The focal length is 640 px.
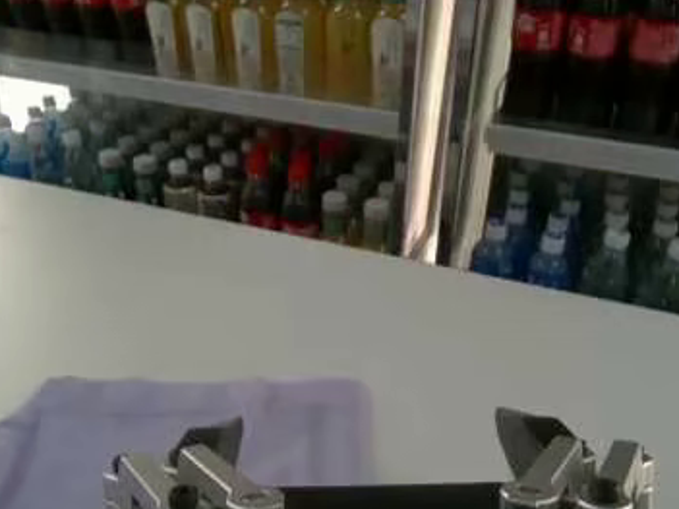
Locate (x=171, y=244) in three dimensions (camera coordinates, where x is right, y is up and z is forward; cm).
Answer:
(-11.0, 0.6, 42.4)

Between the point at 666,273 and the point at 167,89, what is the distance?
766 mm

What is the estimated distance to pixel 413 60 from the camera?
78.8cm

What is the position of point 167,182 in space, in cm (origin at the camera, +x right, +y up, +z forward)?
(-29.1, 12.0, 110.5)

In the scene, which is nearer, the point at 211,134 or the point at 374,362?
the point at 374,362

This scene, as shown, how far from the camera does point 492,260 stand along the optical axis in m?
0.908

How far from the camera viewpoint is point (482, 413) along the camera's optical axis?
0.963 ft

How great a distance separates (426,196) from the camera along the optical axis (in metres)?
0.799

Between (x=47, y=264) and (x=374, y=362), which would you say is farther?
(x=47, y=264)

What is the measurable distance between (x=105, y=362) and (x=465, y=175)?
646mm

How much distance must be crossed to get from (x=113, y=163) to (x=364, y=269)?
856mm

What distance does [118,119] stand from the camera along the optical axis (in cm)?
125.3

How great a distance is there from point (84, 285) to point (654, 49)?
68.5cm

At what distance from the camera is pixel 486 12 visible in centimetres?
79.9

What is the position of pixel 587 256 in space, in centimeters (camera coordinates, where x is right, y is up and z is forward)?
(34.8, -0.3, 89.1)

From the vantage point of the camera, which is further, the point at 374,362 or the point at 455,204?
the point at 455,204

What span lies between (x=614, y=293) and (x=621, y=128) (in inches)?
8.60

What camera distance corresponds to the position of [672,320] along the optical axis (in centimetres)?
35.5

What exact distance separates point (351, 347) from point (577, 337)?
0.123m

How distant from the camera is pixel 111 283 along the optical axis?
385 millimetres

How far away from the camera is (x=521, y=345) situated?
33.6cm

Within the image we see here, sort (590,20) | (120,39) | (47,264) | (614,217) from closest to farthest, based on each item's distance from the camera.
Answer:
(47,264) < (590,20) < (614,217) < (120,39)

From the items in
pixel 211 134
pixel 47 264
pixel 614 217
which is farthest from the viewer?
pixel 211 134
